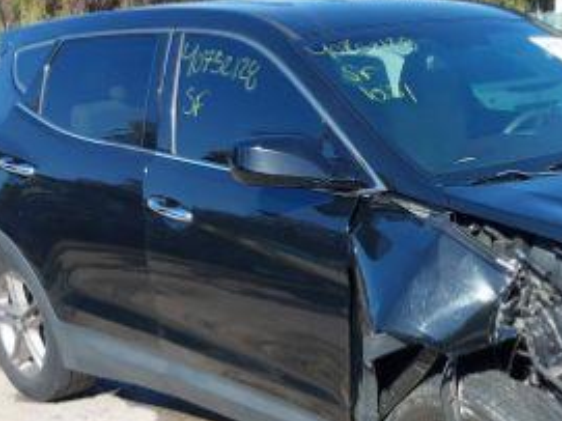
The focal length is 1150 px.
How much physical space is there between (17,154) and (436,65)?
217 cm

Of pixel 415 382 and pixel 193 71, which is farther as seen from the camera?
pixel 193 71

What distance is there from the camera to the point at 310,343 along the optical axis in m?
4.01

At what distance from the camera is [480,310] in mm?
3283

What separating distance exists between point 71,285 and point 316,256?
1719 mm

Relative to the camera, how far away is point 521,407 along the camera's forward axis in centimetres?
328

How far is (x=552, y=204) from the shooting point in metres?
3.43

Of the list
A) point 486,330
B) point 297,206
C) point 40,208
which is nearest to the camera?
point 486,330

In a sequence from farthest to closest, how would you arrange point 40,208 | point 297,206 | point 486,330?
point 40,208
point 297,206
point 486,330

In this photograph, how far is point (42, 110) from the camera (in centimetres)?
555

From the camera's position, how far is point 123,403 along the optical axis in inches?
235

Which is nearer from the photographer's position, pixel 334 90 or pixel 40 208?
pixel 334 90

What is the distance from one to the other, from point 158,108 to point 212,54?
339mm

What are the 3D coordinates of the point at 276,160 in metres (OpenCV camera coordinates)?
(-0.01, -0.16, 3.80)

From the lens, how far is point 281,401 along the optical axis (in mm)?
4216

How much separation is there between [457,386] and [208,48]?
6.01 ft

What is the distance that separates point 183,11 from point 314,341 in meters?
1.62

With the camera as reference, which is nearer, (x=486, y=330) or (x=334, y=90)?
(x=486, y=330)

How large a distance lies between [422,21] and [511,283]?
65.6 inches

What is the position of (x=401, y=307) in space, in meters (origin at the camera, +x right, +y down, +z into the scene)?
(0.36, 0.29, 3.46)

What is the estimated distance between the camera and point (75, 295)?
17.2 ft

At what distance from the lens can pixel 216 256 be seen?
14.2 ft

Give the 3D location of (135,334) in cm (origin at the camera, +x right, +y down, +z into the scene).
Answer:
(-61, 53, 493)
